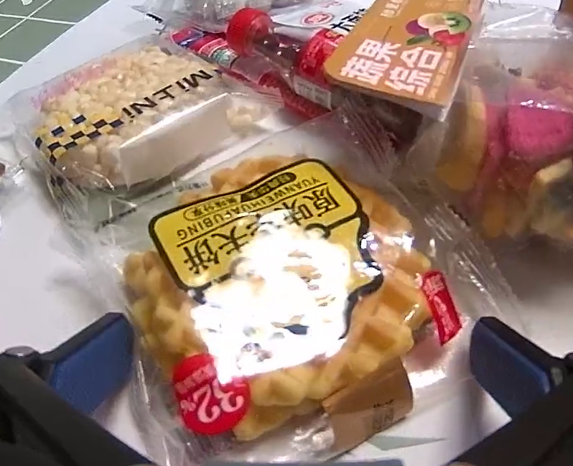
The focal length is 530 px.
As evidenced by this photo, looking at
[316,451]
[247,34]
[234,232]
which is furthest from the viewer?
[247,34]

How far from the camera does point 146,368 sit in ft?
0.425

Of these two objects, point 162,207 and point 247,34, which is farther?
point 247,34

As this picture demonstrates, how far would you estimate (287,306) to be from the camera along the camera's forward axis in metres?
0.129

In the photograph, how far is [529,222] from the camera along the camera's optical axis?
5.92 inches

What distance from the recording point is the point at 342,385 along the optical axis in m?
0.122

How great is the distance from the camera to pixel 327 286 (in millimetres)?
134

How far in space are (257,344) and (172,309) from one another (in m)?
0.022

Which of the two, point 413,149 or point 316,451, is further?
point 413,149

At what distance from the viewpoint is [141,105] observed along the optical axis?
193 millimetres

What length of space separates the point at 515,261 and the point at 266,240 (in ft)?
0.287

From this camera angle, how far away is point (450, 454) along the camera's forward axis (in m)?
0.131

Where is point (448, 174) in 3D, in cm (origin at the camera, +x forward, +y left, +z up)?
(15.6, -4.8, 1.7)

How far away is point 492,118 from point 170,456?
12.4 cm

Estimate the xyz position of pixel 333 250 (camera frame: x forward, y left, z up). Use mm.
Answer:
(140, -12, -5)

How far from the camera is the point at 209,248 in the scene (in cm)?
13.8

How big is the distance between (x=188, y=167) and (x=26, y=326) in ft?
0.276

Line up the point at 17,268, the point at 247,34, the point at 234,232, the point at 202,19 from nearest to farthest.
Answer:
the point at 234,232 < the point at 17,268 < the point at 247,34 < the point at 202,19

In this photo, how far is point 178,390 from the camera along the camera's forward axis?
0.116 meters

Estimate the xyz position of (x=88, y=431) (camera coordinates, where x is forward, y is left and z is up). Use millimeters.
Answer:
(67, 27, -28)

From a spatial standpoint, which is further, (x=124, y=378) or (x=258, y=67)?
(x=258, y=67)

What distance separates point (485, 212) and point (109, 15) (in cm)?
24.9

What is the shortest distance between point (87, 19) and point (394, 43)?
0.219 metres
